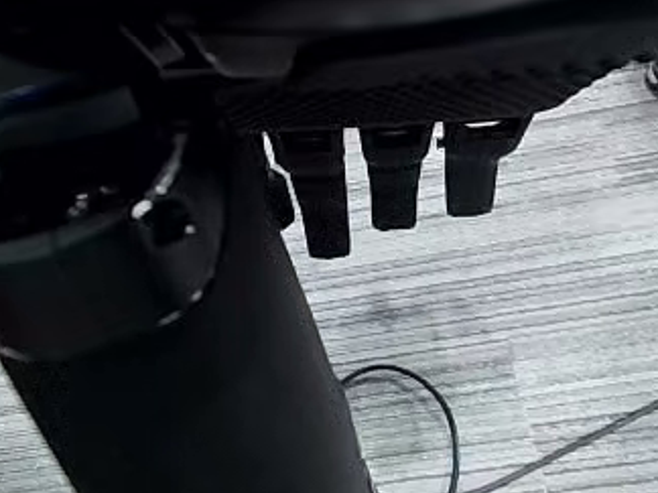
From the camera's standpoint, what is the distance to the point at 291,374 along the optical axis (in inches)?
3.08

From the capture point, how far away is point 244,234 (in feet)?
0.228

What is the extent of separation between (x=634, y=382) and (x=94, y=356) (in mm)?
586

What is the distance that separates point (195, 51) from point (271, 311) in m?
0.032

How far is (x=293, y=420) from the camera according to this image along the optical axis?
0.079 m

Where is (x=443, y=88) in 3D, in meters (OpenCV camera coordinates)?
(0.012, -0.017, 0.066)

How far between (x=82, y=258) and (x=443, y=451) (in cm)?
54.1

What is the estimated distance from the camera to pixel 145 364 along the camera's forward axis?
2.56 inches

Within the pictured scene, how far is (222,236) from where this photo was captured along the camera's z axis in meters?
0.066

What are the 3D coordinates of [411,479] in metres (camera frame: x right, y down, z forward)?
(0.073, 0.212, 0.543)

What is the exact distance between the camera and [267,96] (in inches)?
2.52

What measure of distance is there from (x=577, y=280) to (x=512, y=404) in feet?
0.464

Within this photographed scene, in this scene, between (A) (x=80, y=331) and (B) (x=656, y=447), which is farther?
(B) (x=656, y=447)

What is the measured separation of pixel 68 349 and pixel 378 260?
58.7 centimetres

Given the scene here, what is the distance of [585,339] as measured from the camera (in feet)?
1.890

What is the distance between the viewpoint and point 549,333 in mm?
584

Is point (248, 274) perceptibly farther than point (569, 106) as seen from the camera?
No

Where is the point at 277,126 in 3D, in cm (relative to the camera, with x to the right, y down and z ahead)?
(-0.6, -1.4, 7.2)

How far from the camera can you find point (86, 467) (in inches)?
2.81

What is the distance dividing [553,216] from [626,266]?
8.6 centimetres

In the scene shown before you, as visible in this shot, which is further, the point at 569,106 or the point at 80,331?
the point at 569,106
